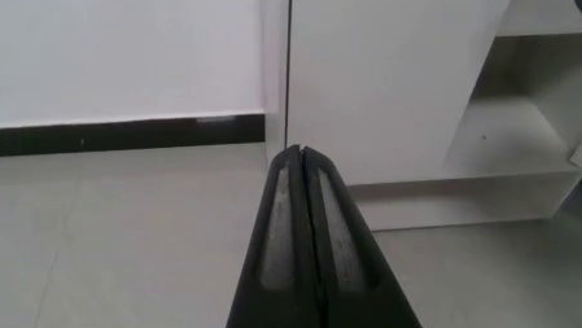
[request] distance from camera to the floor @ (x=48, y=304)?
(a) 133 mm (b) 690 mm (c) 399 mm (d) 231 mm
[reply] (b)
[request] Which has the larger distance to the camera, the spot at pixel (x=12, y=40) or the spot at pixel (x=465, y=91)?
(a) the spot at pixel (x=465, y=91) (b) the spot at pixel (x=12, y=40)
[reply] (b)
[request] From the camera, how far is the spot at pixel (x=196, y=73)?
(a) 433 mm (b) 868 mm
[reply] (b)
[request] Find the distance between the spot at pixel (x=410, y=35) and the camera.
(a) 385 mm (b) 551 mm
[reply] (b)
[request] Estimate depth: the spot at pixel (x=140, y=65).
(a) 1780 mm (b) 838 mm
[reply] (b)
